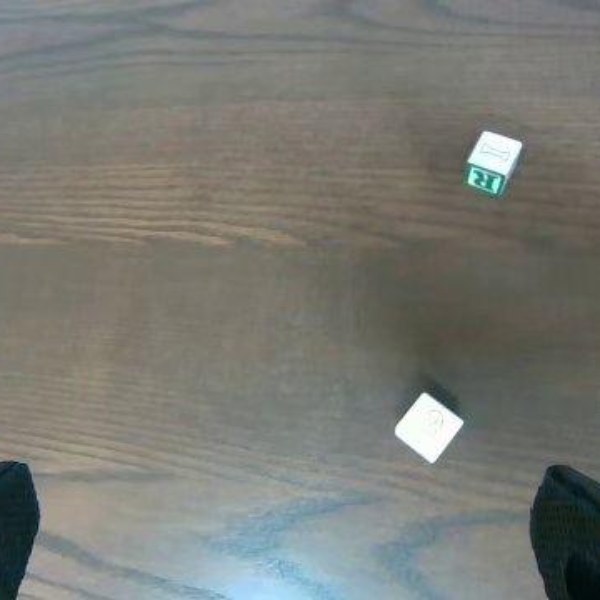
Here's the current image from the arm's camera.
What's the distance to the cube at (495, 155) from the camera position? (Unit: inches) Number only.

15.2

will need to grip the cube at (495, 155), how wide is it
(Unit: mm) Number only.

31

